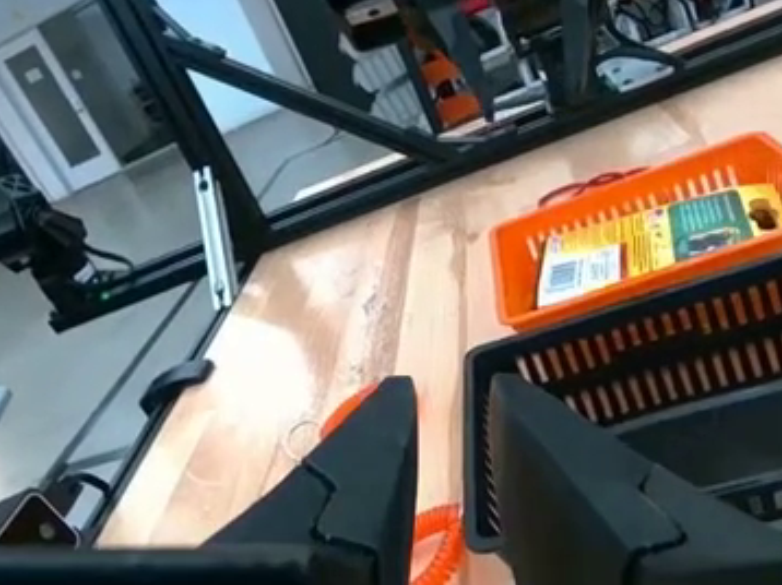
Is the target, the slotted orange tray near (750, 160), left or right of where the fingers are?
right

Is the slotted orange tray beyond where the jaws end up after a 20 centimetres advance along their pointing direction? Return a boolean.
true

